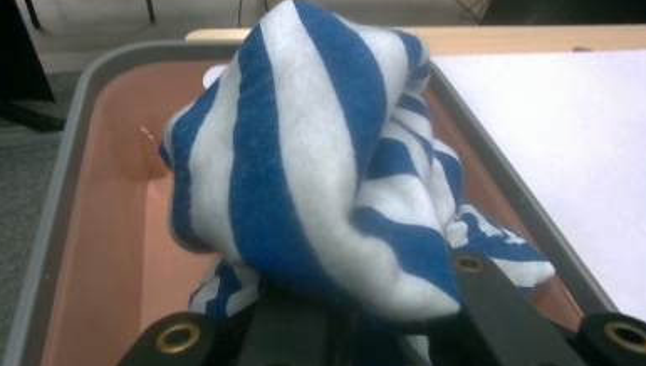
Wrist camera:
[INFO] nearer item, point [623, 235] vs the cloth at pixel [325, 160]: The cloth at pixel [325, 160]
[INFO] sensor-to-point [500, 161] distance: 18 cm
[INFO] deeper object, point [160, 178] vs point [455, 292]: Point [160, 178]
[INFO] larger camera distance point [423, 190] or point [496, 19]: Point [496, 19]
